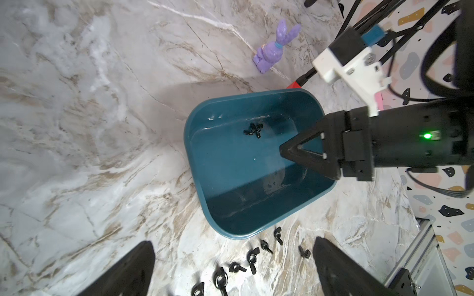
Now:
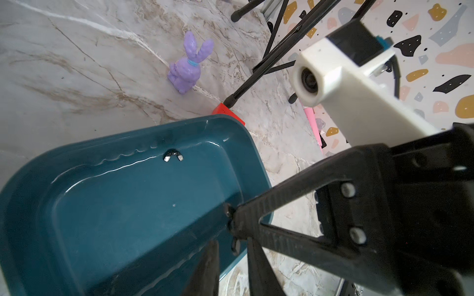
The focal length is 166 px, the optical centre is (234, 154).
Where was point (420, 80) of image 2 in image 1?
out of view
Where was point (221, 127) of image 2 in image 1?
[295, 101]
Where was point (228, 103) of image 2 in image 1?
[299, 82]
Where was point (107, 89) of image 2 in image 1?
[214, 68]
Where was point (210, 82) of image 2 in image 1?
[283, 64]
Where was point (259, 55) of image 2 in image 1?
[328, 39]
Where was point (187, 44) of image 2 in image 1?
[280, 29]
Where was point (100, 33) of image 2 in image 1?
[210, 26]
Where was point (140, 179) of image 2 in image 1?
[234, 135]
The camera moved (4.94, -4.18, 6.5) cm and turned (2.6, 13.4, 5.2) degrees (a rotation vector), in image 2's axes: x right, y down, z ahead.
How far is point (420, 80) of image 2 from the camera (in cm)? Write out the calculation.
In image 1: out of view, so can't triangulate
Estimated depth ≈ 38.1 cm
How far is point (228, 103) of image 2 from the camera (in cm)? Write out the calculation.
In image 1: (299, 82)
Lens distortion: small
Corrected for the turn = (299, 82) rotated by (-2.6, -13.4, -5.2) degrees = (251, 91)
Parallax in x = 251 - 228 = 23 px
Pixels from centre = 251 - 234 = 17 px
Depth = (focal length · move right - pixels from centre · move ahead) / parallax = (166 · 4.94 - 17 · 6.5) / 23 = (820.04 - 110.5) / 23 = 709.54 / 23 = 30.8 cm
